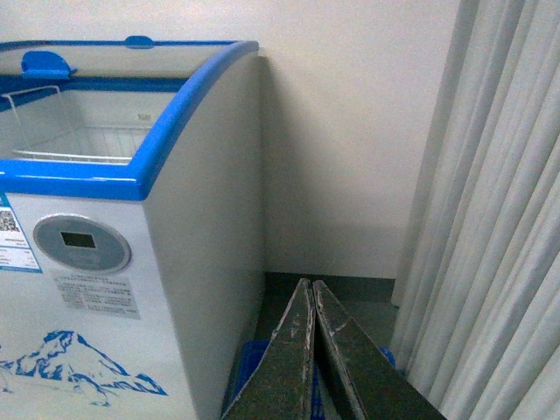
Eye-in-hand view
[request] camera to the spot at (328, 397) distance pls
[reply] It's roughly 7.9 cm from the lens.
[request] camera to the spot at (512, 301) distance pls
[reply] It's roughly 42.8 cm from the lens.
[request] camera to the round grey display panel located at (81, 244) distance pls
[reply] It's roughly 35.6 cm from the lens.
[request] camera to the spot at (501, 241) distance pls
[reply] It's roughly 47.6 cm from the lens.
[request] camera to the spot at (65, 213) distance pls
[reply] It's roughly 34.1 cm from the lens.
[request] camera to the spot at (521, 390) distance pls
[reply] It's roughly 41.3 cm from the lens.
